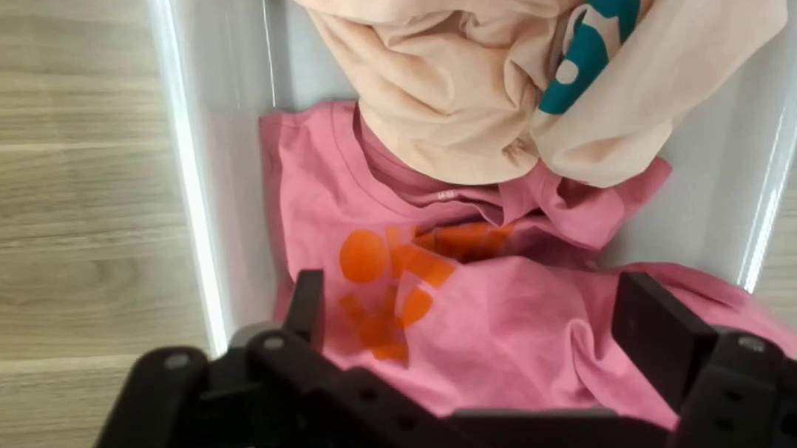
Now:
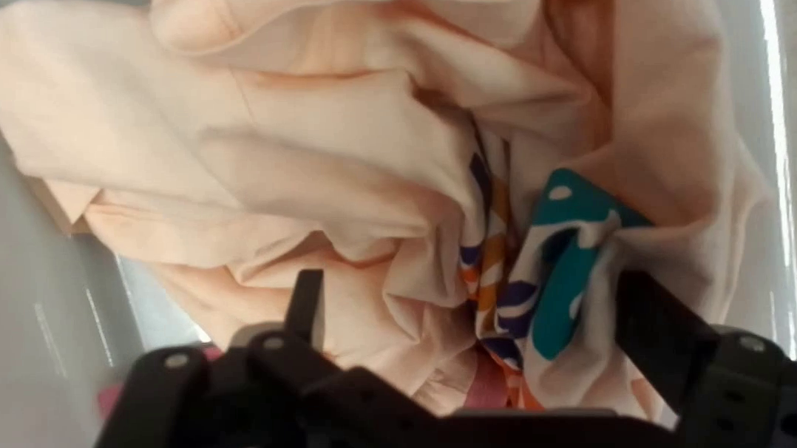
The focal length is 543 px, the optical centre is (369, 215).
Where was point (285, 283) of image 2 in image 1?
[421, 52]
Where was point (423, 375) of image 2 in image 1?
[511, 136]
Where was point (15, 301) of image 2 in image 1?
[229, 22]
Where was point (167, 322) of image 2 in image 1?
[317, 71]
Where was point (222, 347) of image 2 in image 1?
[362, 95]
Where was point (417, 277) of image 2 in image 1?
[535, 52]
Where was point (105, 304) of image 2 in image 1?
[273, 49]
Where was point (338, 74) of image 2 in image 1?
out of view
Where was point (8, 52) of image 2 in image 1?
out of view
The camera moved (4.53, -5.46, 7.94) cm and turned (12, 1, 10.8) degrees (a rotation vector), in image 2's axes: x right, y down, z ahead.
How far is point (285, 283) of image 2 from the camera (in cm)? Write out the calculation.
Same point in image 1: (421, 52)
Lens distortion: small
Corrected for the turn = (421, 52) rotated by (-12, -1, -10.8) degrees = (390, 164)
Disparity in y = 164 - 283 = -119 px
Pixels from centre = 164 - 215 = -51 px
Depth = (focal length * move down - pixels from centre * move ahead) / disparity = (543 * (-5.46) - (-51) * 7.94) / (-119) = (-2964.78 - (-404.94)) / (-119) = -2559.84 / (-119) = 21.5 cm
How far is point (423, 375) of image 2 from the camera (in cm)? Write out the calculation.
Same point in image 1: (511, 136)
Lens distortion: small
Corrected for the turn = (511, 136) rotated by (-12, -1, -10.8) degrees = (493, 226)
Disparity in y = 226 - 375 = -149 px
Pixels from centre = 226 - 215 = 11 px
Depth = (focal length * move down - pixels from centre * move ahead) / disparity = (543 * (-5.46) - 11 * 7.94) / (-149) = (-2964.78 - 87.34) / (-149) = -3052.12 / (-149) = 20.5 cm
